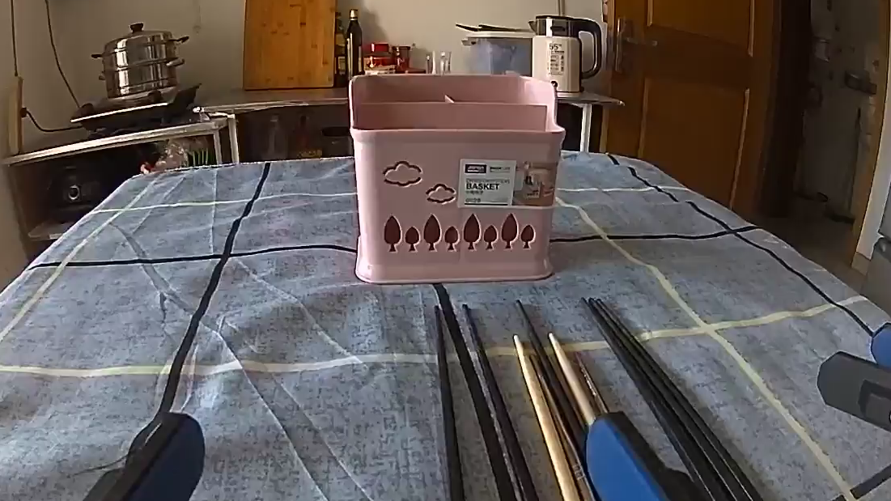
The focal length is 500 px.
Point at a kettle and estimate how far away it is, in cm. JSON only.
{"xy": [554, 51], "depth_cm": 121.6}
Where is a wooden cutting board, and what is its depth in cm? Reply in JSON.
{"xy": [289, 22], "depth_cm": 145.0}
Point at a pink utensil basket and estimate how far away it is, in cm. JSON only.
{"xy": [456, 157], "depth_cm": 31.5}
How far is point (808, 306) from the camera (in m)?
0.291
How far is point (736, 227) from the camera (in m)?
0.430
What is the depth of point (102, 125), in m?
1.168
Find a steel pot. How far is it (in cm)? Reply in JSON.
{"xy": [141, 62], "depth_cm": 120.5}
